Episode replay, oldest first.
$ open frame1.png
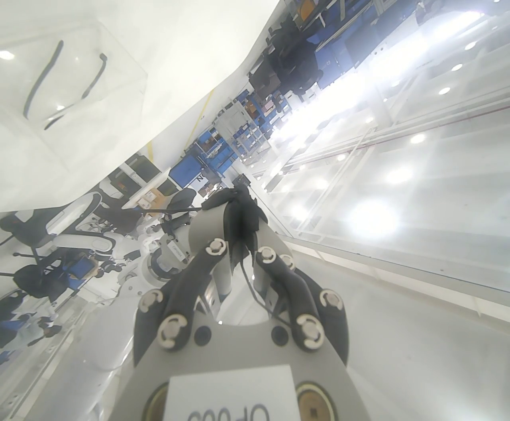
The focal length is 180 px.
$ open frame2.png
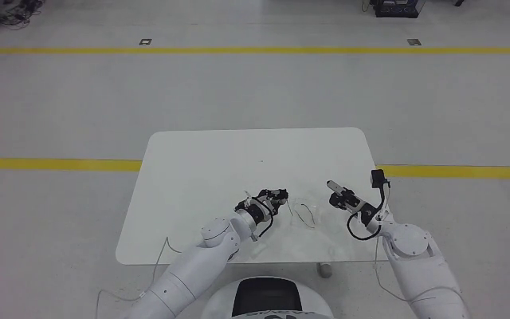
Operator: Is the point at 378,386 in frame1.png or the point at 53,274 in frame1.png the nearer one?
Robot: The point at 53,274 in frame1.png
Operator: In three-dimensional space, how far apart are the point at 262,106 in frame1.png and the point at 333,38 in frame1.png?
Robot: 2.98 meters
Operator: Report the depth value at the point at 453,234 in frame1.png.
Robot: 3.32 meters
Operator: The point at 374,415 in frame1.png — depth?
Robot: 2.86 meters
